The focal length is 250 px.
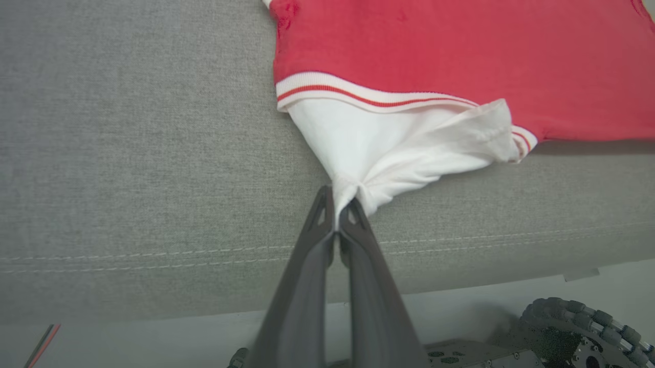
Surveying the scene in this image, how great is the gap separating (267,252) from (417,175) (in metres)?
0.094

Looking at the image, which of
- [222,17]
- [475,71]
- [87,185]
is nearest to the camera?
[87,185]

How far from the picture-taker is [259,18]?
6.43 inches

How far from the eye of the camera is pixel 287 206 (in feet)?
0.461

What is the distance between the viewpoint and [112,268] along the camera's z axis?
0.399 feet

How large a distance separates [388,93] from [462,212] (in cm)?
9.0

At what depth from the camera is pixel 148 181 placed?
130 mm

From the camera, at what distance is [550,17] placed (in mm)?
215

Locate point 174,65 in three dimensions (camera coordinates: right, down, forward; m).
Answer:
(-0.091, -0.065, 0.146)

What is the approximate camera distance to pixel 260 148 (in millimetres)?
144

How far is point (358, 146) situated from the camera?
0.448ft

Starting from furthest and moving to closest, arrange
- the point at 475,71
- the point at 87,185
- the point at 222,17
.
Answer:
the point at 475,71
the point at 222,17
the point at 87,185

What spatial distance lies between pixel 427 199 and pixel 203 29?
0.177 m

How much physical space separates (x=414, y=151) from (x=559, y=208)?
12.6cm

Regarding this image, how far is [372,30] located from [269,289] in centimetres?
17.8

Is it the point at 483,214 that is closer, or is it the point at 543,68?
the point at 483,214

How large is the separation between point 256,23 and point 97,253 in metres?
0.161

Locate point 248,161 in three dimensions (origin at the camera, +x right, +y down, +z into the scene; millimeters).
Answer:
(-45, -7, 141)

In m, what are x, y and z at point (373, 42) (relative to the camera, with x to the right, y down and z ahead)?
(0.031, -0.089, 0.168)

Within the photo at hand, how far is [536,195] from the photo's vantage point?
172 millimetres

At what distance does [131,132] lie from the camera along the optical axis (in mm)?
132

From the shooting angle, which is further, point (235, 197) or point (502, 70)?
point (502, 70)
